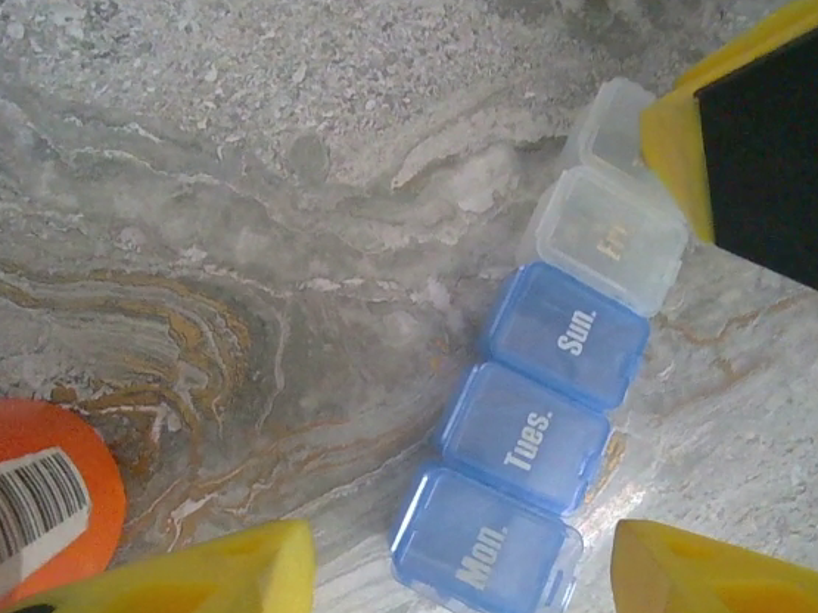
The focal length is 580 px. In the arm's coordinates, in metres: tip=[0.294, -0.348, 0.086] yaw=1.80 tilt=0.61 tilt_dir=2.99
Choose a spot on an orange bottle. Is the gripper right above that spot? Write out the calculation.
Orange bottle: pixel (50, 489)
Where the gripper would land: (414, 504)
Gap right in the image ≈ -0.069 m
Gap up in the image ≈ 0.008 m
Image right, in the arm's axes = (cos(yaw), sin(yaw)) = (cos(1.80), sin(1.80)) = (-0.227, 0.974)
Image up, in the arm's axes = (-sin(yaw), cos(yaw)) = (-0.974, -0.227)
Move = gap right × image right + gap up × image up = -0.069 × (-0.227, 0.974) + 0.008 × (-0.974, -0.227) = (0.008, -0.069) m
Goal = tip + move = (0.294, -0.348) + (0.008, -0.069) = (0.302, -0.417) m
Length of the move = √(0.008² + (-0.069)²) = 0.069 m
Lined up (within 0.02 m)? 0.069 ≥ 0.02, so no
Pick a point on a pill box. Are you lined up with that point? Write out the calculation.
Pill box: pixel (512, 433)
Where the gripper would land: (414, 504)
Gap right in the image ≈ 0.024 m
Gap up in the image ≈ 0.016 m
Image right, in the arm's axes = (cos(yaw), sin(yaw)) = (cos(1.80), sin(1.80)) = (-0.227, 0.974)
Image up, in the arm's axes = (-sin(yaw), cos(yaw)) = (-0.974, -0.227)
Move = gap right × image right + gap up × image up = 0.024 × (-0.227, 0.974) + 0.016 × (-0.974, -0.227) = (-0.021, 0.020) m
Goal = tip + move = (0.294, -0.348) + (-0.021, 0.020) = (0.273, -0.328) m
Length of the move = √((-0.021)² + 0.020²) = 0.029 m
Lined up (within 0.02 m)? 0.029 ≥ 0.02, so no
